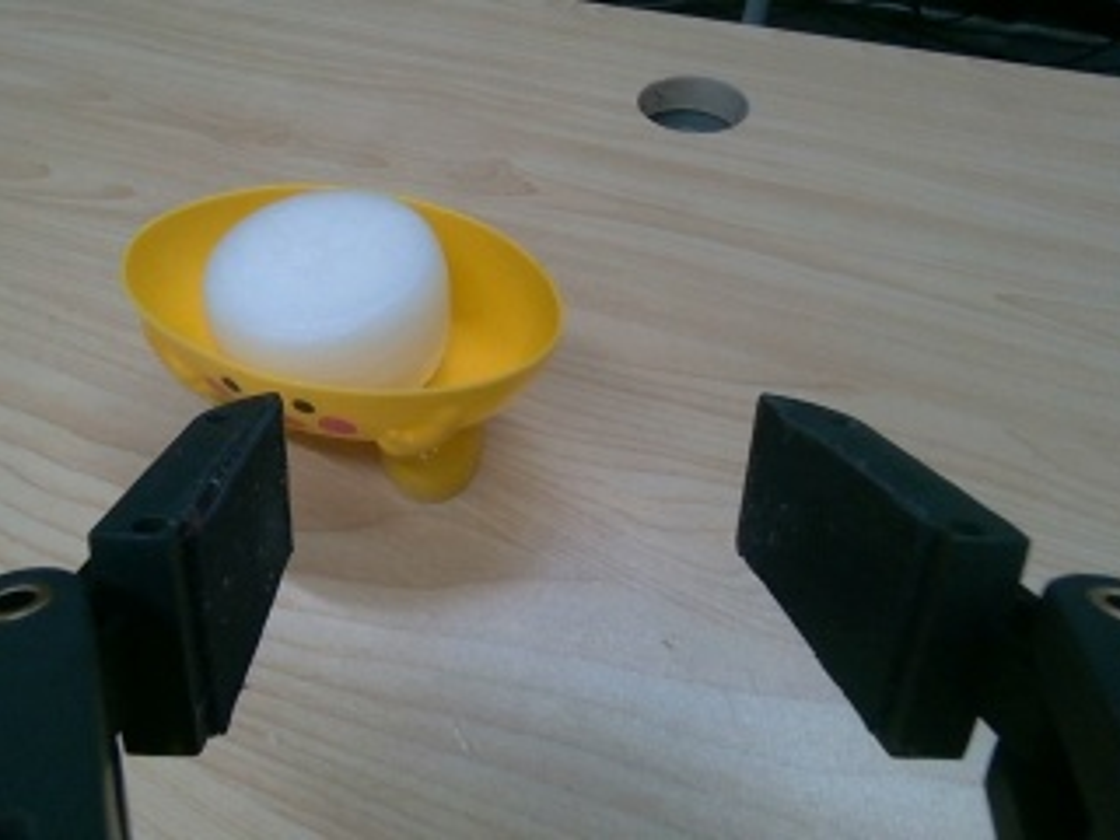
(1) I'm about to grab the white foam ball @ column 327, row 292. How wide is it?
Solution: I'd estimate 0.062 m.
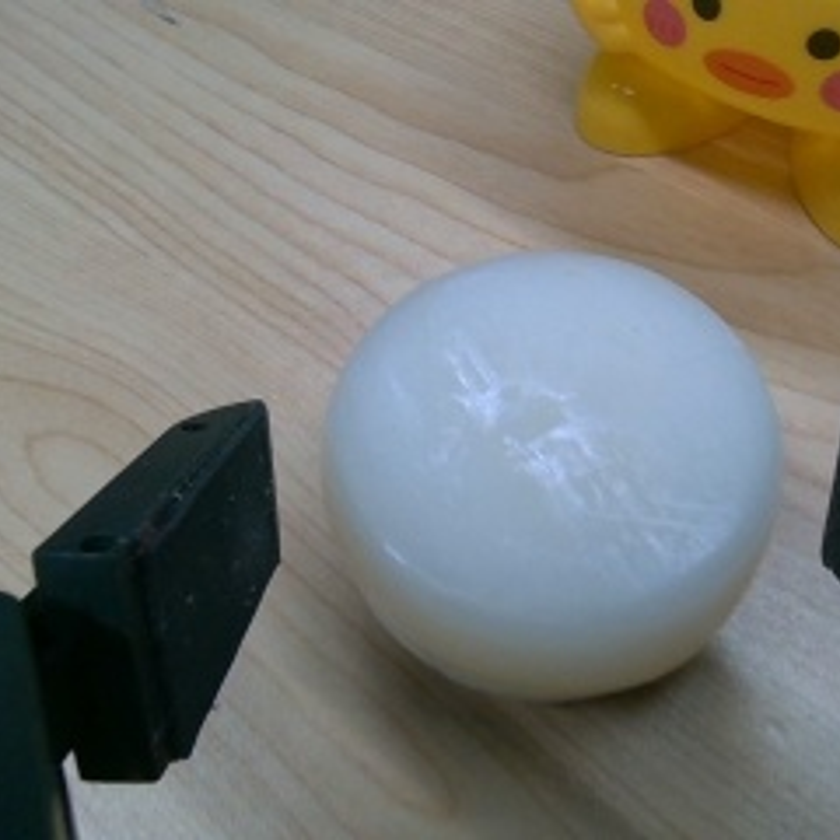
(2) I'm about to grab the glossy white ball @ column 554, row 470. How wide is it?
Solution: I'd estimate 0.061 m.
